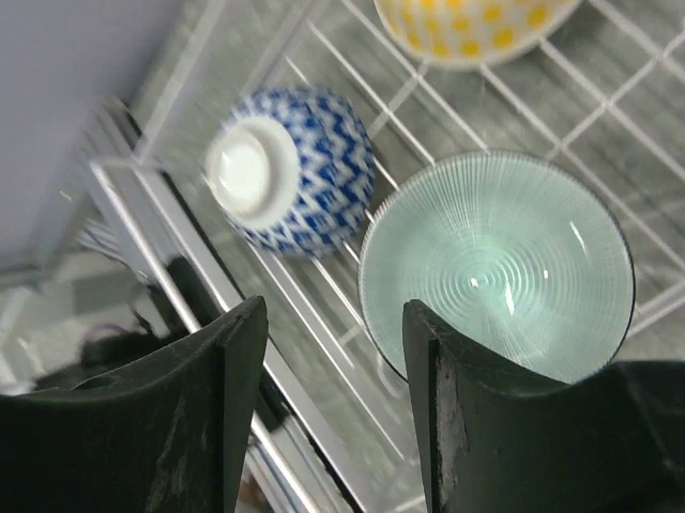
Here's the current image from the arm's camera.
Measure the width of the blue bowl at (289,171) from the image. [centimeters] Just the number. 10.2
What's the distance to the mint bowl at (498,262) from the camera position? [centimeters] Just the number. 20.5
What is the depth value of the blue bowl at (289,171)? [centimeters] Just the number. 23.3
